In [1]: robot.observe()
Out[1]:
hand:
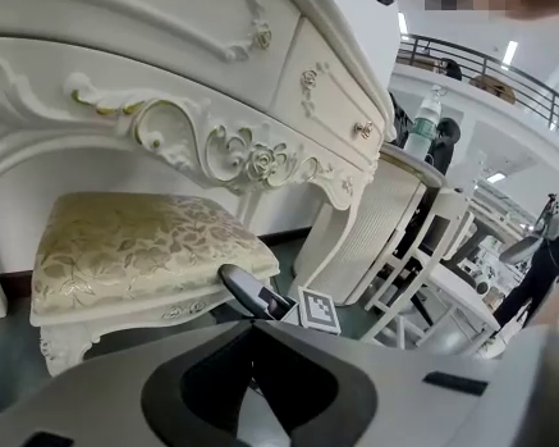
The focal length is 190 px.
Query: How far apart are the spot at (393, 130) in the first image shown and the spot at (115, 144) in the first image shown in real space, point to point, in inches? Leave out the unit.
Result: 23.0
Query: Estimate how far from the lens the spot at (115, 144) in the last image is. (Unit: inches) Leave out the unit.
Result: 3.6
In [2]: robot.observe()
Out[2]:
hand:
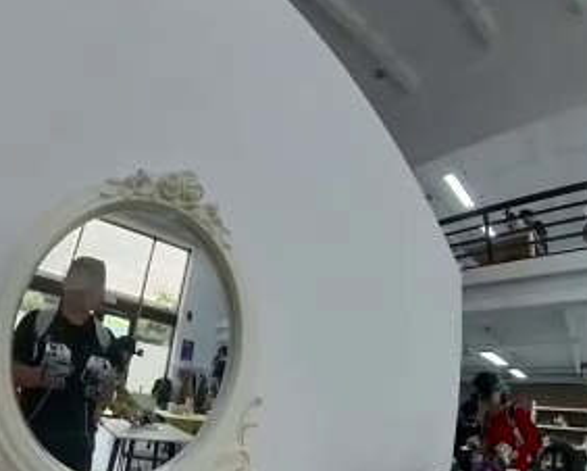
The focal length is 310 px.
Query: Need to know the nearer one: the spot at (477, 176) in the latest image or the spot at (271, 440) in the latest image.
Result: spot at (271, 440) in the latest image
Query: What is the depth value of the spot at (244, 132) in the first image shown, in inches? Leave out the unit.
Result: 6.6
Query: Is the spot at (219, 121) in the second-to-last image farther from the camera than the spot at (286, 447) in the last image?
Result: no
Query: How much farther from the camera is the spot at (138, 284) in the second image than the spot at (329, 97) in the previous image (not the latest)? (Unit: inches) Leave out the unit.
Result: 13.5
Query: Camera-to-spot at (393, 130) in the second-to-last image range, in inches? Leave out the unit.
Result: 18.2
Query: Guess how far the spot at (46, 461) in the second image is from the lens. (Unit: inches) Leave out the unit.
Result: 13.1
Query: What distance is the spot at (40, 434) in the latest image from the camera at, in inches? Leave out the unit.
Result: 13.8
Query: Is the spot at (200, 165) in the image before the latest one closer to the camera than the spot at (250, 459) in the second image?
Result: yes
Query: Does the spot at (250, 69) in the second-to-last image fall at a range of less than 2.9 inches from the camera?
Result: no
